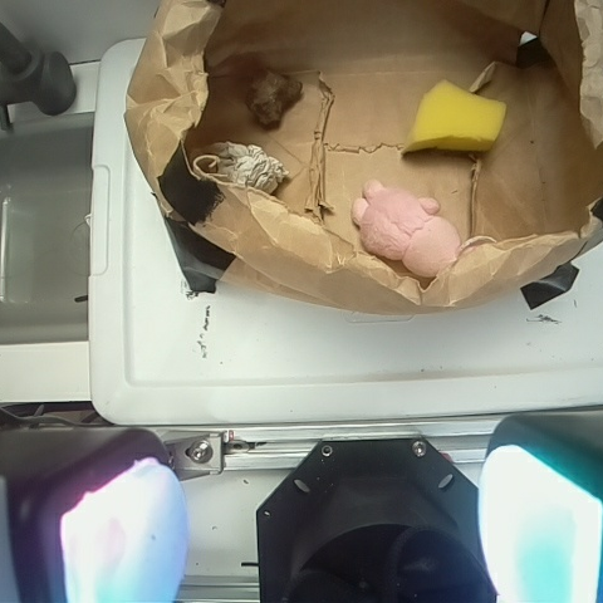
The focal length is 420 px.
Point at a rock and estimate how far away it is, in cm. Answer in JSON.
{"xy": [273, 96], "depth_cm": 27.3}
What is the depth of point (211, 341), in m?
0.284
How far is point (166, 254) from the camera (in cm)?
29.2
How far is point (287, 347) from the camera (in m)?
0.281
